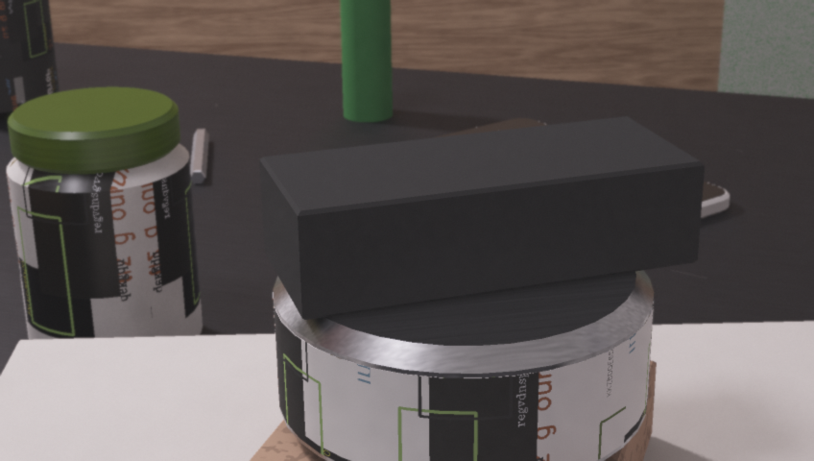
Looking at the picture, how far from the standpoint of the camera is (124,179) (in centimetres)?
45.4

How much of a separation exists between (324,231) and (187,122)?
522 millimetres

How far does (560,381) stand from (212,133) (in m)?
0.516

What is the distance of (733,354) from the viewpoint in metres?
0.379

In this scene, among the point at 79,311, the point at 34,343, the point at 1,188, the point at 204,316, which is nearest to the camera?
the point at 34,343

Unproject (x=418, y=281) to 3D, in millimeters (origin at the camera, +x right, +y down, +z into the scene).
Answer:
(2, 11, 277)

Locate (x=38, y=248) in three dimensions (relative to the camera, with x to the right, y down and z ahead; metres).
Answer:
(-0.128, 0.006, 0.462)

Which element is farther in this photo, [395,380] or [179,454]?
[179,454]

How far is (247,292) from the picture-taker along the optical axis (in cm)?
55.1

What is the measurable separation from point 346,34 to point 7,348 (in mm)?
316

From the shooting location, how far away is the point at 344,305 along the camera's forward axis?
27.4 cm

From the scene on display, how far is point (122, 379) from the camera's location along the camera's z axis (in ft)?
1.211

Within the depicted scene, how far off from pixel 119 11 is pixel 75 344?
2793 millimetres

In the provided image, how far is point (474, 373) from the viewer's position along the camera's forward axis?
0.850 feet

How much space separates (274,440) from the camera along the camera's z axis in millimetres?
296

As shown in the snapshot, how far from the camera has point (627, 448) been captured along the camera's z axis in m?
0.294

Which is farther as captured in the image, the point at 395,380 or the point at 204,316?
the point at 204,316
